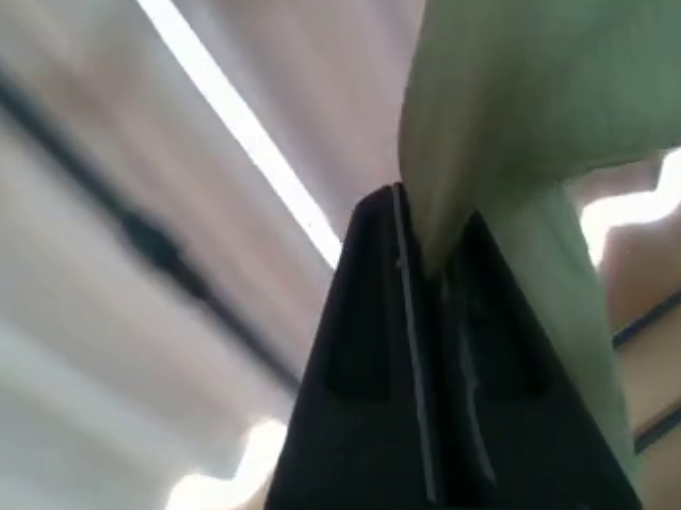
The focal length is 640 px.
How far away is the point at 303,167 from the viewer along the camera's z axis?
72.6 cm

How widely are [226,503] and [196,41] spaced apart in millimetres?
810

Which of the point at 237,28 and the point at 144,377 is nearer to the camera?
the point at 237,28

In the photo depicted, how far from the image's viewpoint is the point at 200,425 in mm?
941

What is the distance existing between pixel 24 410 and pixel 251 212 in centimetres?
37.7

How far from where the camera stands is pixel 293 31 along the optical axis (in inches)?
24.96

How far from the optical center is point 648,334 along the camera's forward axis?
1.065m

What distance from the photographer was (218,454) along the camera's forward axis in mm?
999

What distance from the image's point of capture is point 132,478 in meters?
0.957

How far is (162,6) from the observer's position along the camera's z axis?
1.839ft

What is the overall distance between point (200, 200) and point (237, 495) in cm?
61.4

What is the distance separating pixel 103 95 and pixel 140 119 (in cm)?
4.1

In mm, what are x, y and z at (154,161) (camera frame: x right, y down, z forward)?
(-192, -97, 658)

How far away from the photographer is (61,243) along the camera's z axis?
66.5 centimetres

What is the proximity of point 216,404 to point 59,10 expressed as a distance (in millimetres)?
573

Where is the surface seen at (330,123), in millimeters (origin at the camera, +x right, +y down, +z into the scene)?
(-10, -151, 715)

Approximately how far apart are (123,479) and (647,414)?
0.814 m

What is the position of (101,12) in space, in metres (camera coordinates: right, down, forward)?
(-0.205, -0.210, 0.544)

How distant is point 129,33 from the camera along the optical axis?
0.563 m

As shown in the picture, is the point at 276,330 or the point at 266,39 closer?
the point at 266,39
